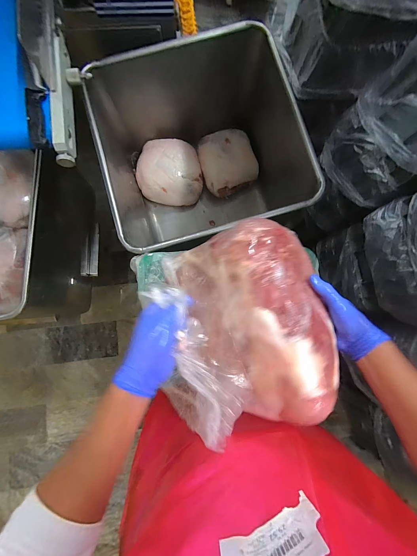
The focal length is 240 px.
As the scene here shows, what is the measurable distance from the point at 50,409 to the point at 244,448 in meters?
1.385

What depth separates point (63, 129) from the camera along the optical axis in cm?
49.7

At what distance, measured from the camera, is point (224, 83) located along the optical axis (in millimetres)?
977

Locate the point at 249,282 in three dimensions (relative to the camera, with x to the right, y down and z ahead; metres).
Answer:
(0.063, 0.007, 0.367)

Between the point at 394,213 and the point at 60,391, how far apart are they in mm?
1697

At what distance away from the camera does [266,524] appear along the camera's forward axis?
0.680 ft

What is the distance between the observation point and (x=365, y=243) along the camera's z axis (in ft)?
2.632

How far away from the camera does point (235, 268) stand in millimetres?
384

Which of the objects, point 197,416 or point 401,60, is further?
point 401,60

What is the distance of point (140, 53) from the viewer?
0.862 m

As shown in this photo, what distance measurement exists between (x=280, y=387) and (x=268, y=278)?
0.156 meters

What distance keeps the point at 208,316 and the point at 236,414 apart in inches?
6.39

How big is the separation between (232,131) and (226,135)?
3.5 centimetres

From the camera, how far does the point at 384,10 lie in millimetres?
672

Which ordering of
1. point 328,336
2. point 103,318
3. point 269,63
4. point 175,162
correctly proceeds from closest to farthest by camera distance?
point 328,336
point 269,63
point 175,162
point 103,318

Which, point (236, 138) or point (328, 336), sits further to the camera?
point (236, 138)

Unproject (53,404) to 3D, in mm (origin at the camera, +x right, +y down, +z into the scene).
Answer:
(-833, 682, 1280)

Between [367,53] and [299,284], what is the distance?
958 millimetres

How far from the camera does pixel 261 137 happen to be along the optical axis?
1069 millimetres

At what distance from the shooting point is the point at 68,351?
129.2 centimetres

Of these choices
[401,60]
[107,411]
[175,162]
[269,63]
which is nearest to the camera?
[107,411]

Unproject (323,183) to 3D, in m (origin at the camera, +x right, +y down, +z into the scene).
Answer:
(0.351, -0.289, 0.727)

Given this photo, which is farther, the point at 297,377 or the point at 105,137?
the point at 105,137
